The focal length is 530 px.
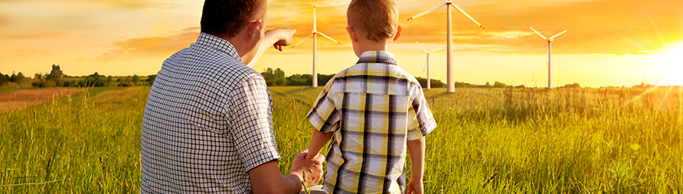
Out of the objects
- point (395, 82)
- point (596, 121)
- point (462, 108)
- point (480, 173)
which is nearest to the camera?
point (395, 82)

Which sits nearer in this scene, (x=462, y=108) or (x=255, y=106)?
(x=255, y=106)

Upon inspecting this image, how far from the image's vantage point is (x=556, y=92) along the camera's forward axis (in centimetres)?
1042

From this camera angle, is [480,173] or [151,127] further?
[480,173]

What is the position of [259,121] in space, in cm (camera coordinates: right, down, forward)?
(-32, 10, 205)

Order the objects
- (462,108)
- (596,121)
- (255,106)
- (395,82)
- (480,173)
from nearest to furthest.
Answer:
(255,106) → (395,82) → (480,173) → (596,121) → (462,108)

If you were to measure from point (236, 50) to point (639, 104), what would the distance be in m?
9.96

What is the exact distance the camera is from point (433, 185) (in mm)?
3793

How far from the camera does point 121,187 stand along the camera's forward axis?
3.78 metres

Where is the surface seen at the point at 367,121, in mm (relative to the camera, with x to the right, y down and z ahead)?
(121, 111, 2456)

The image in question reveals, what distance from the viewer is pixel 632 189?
4156mm

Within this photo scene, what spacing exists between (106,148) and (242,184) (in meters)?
3.78

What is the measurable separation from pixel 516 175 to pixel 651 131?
3.46 m

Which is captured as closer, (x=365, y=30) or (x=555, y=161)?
(x=365, y=30)

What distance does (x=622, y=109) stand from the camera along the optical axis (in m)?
9.03

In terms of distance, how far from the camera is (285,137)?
5.48m

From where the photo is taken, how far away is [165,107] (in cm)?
217

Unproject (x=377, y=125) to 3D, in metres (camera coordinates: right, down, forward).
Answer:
(0.17, 0.13, 2.45)

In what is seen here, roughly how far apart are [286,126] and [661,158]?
3939mm

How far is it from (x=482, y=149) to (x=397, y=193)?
10.1 feet

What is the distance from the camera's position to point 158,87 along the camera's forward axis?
2.31 meters

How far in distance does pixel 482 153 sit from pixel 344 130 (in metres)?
2.85

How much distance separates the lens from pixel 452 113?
347 inches
